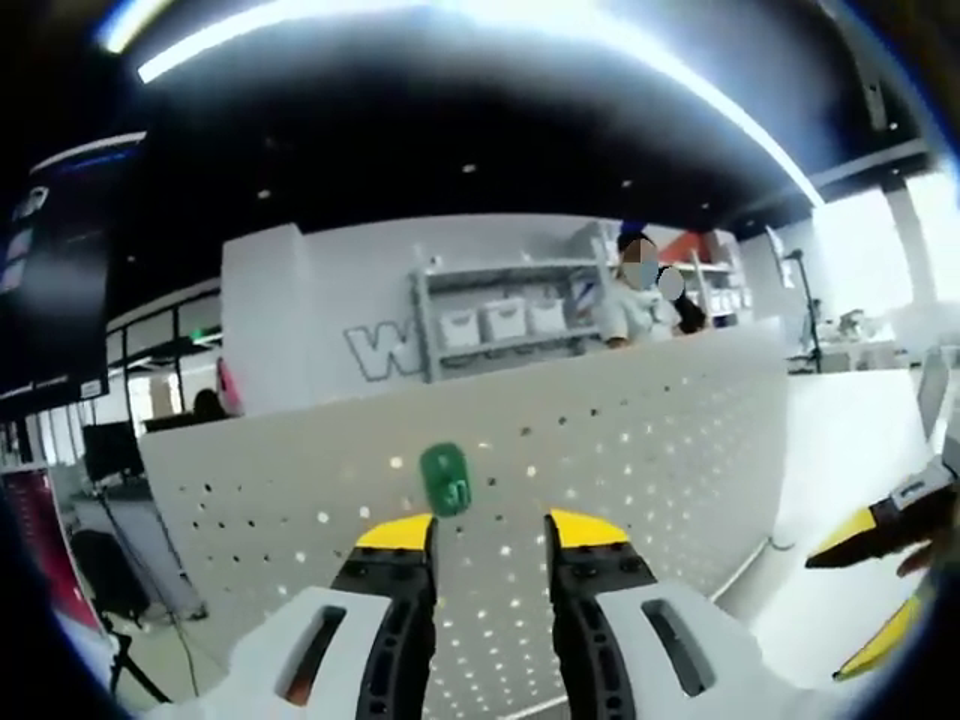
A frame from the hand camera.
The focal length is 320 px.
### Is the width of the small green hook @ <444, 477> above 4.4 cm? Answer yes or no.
no

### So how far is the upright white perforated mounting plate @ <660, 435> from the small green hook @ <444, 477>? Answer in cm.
17.0

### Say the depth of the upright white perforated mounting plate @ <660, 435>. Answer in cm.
22.3

